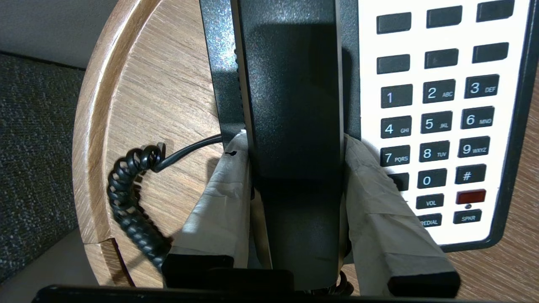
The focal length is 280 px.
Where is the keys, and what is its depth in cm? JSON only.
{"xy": [438, 122], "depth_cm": 13.9}
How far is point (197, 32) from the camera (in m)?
0.168
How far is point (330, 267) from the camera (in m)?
0.099
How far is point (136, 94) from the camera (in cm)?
17.9
